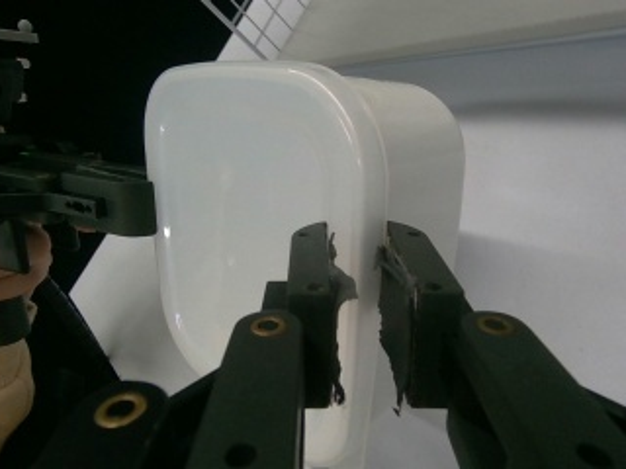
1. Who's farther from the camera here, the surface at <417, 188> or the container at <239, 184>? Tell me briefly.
The container at <239, 184> is more distant.
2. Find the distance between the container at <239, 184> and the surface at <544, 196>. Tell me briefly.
Approximately 5.0 inches.
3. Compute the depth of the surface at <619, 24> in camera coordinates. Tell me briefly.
Around 7.1 inches.
